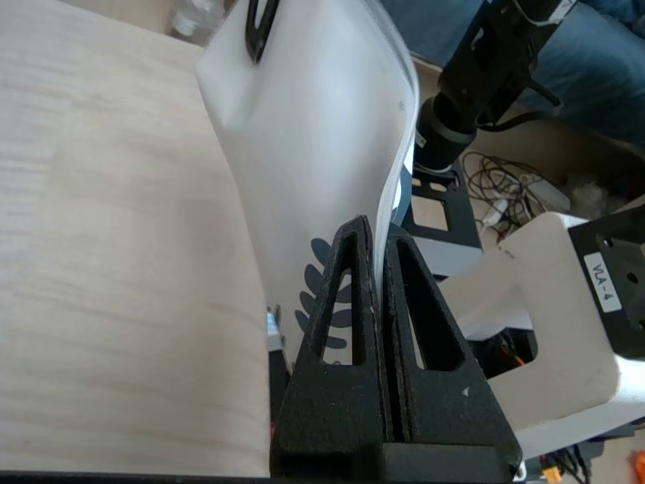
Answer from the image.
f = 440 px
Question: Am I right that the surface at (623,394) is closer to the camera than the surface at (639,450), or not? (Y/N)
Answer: Y.

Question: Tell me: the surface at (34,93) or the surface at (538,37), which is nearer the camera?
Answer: The surface at (34,93), I think.

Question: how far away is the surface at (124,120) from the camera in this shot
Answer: I'd say 0.281 metres.

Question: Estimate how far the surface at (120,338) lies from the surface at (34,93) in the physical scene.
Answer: Estimated: 0.163 metres.

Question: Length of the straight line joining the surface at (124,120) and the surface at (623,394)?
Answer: Around 0.350 metres.

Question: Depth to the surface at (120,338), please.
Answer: About 0.215 metres from the camera.

